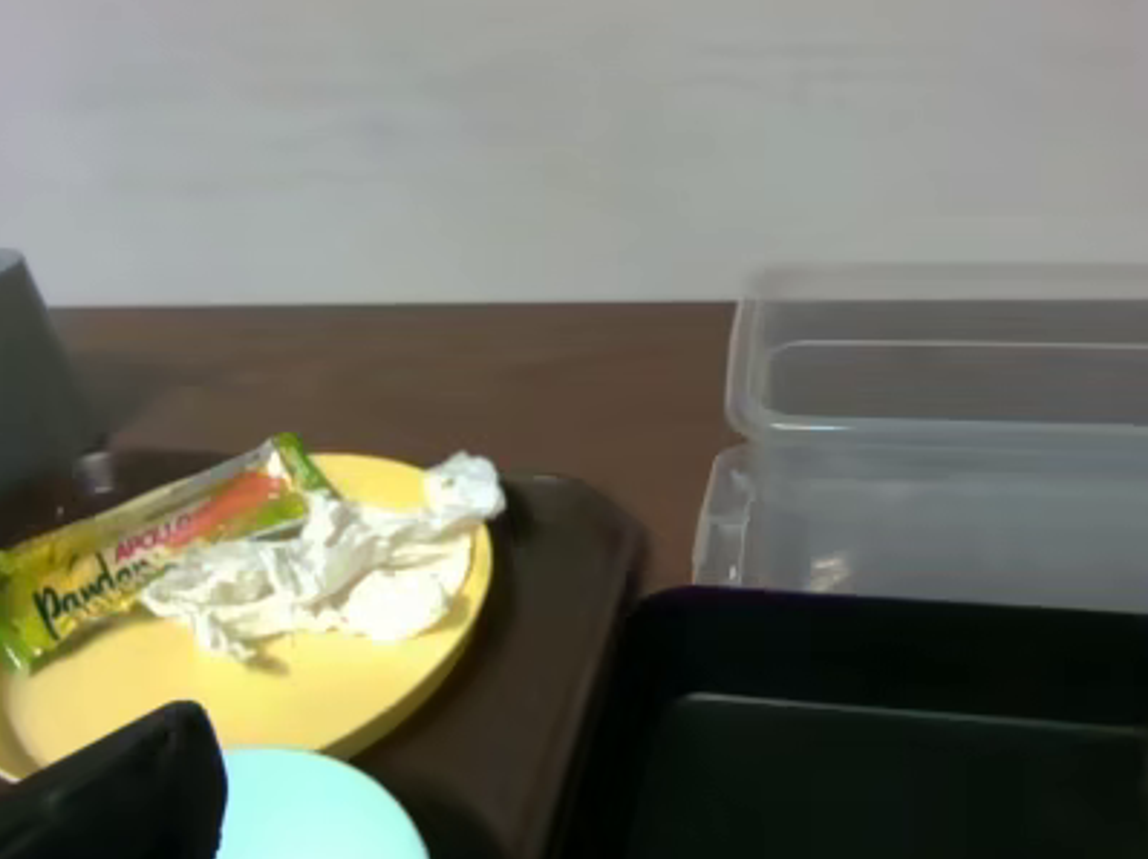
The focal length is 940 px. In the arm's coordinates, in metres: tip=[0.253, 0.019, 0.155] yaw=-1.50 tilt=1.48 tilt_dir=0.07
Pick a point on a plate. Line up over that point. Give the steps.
Plate: at (341, 687)
Where the gripper would land: below the picture
Gap right in the picture ≈ -0.122 m
Gap up in the picture ≈ 0.173 m
Picture right, in the arm's axes = (cos(yaw), sin(yaw)) = (cos(-1.50), sin(-1.50)) = (0.071, -0.997)
Picture up, in the arm's axes = (-sin(yaw), cos(yaw)) = (0.997, 0.071)
Move = gap right * picture right + gap up * picture up = -0.122 * (0.071, -0.997) + 0.173 * (0.997, 0.071) = (0.164, 0.134) m
Goal = tip + move = (0.253, 0.019) + (0.164, 0.134) = (0.417, 0.153) m
Length of the move = sqrt(0.164^2 + 0.134^2) = 0.212 m
Lined up already (within 0.02 m)? 0.212 >= 0.02, so no
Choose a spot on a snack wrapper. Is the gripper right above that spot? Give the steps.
Snack wrapper: at (41, 589)
Where the gripper would land: below the picture
Gap right in the picture ≈ -0.238 m
Gap up in the picture ≈ 0.203 m
Picture right, in the arm's axes = (cos(yaw), sin(yaw)) = (cos(-1.50), sin(-1.50)) = (0.071, -0.997)
Picture up, in the arm's axes = (-sin(yaw), cos(yaw)) = (0.997, 0.071)
Move = gap right * picture right + gap up * picture up = -0.238 * (0.071, -0.997) + 0.203 * (0.997, 0.071) = (0.185, 0.252) m
Goal = tip + move = (0.253, 0.019) + (0.185, 0.252) = (0.438, 0.271) m
Length of the move = sqrt(0.185^2 + 0.252^2) = 0.313 m
Lined up (within 0.02 m)? 0.313 >= 0.02, so no
